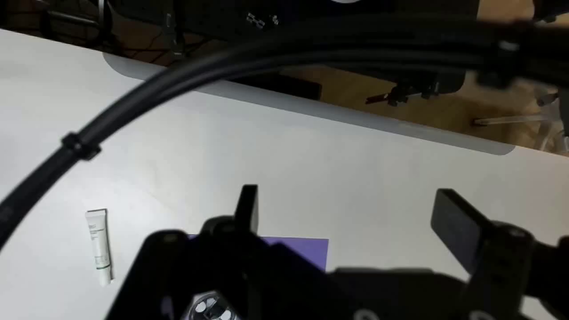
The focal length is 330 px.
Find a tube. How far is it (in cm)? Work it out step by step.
Location: (98, 242)
Endpoints: (95, 210), (106, 284)
Apparent span = sqrt((106 - 95)^2 + (284 - 210)^2) = 75 px
True span: about 14.5 cm
Distance = focal length * true span / apparent span = 330 * 14.5 / 75 = 63.8 cm
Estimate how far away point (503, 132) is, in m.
1.934
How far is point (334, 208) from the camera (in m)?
0.732
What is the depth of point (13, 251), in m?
0.587
